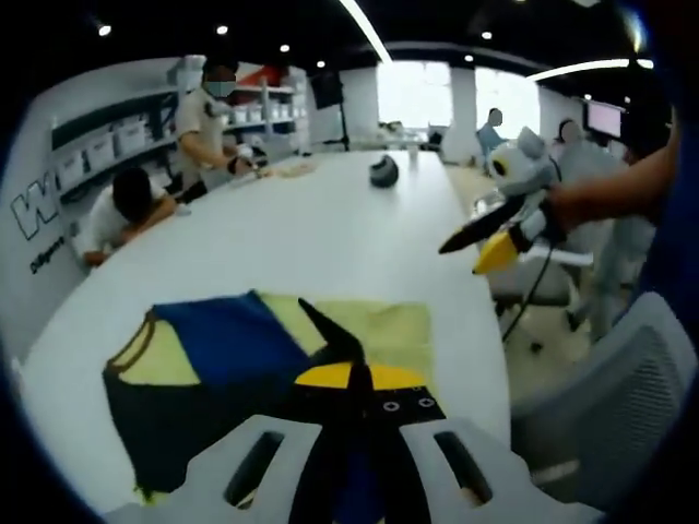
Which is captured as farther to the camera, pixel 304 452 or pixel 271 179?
pixel 271 179

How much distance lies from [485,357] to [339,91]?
6.342ft

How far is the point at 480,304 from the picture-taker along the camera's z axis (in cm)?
27.6

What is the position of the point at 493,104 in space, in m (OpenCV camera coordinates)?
(3.033, -3.501, 3.541)

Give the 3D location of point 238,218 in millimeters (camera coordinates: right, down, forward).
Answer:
(-346, -132, 620)

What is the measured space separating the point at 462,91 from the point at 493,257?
18.415 feet

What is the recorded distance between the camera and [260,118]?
9.100 feet

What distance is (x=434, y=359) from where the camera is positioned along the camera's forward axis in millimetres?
218

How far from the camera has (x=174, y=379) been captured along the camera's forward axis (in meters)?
0.190

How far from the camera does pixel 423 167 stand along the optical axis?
1.042 metres

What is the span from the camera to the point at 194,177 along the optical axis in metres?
1.075

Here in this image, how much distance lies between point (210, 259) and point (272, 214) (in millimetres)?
239

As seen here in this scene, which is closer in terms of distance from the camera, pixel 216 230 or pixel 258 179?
pixel 216 230

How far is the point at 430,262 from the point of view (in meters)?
0.365

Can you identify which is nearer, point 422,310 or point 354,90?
point 422,310

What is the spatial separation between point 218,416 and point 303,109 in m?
5.010

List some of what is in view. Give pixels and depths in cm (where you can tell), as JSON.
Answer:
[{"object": "white table", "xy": [317, 234], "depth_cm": 48.1}, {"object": "windows", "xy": [437, 94]}]

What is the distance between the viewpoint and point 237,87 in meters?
2.096
